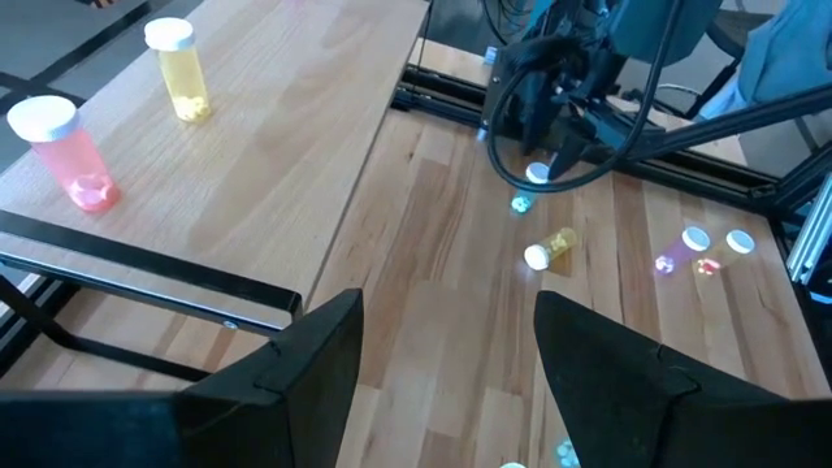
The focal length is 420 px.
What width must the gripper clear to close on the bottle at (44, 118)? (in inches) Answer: That'd be about 1 in.
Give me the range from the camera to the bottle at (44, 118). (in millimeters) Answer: Close to 199 mm.
